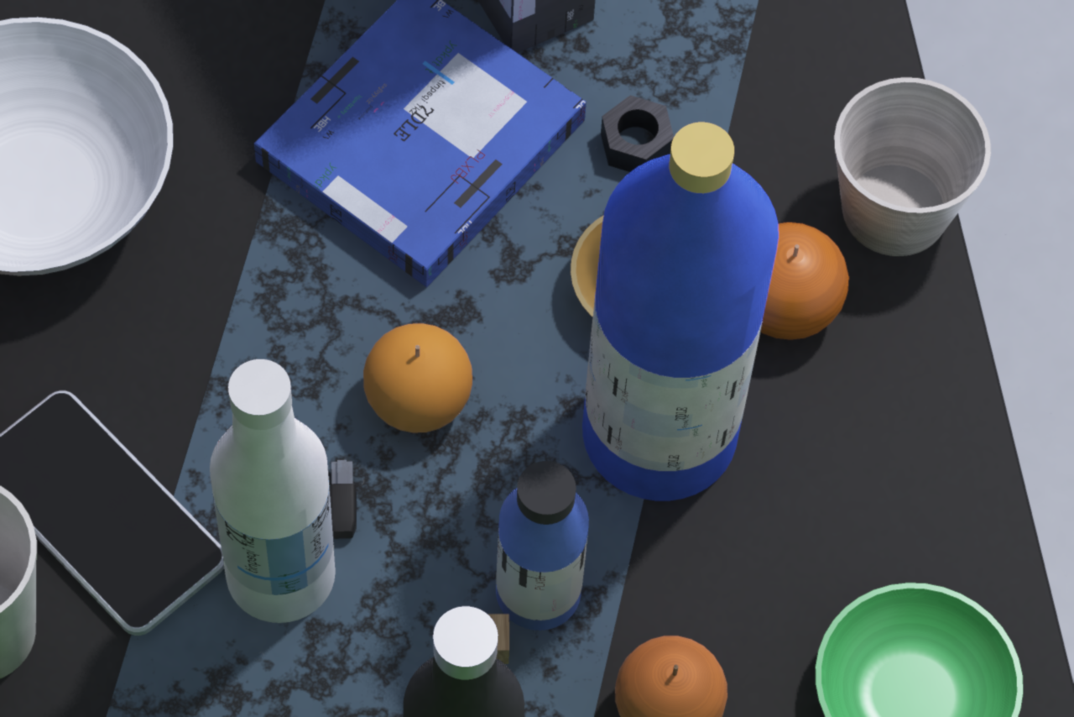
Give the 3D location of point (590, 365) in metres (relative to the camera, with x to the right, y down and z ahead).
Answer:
(0.029, 0.004, 1.662)

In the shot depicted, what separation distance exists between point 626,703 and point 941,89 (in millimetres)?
406

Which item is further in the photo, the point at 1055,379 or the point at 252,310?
the point at 1055,379

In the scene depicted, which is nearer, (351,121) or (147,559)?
(147,559)

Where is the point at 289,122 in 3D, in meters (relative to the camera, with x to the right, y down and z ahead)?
(-0.145, -0.137, 1.804)

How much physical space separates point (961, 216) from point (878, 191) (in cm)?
110.9

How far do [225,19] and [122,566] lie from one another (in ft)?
1.189

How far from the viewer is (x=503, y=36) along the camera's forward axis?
1855 millimetres

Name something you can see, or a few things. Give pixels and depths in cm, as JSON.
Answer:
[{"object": "box", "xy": [420, 134], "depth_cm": 180.4}, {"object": "nut", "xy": [636, 117], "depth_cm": 182.7}]

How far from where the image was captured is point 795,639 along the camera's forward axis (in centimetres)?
169.4

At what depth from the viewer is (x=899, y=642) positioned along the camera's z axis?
1691 mm

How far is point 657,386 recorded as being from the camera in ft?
5.255

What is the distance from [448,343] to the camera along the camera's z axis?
5.615ft

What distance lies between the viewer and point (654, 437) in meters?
1.656

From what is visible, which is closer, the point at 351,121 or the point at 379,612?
the point at 379,612

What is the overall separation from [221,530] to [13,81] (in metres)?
0.353

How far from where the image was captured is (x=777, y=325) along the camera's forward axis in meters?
1.739

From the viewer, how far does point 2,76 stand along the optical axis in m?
1.812
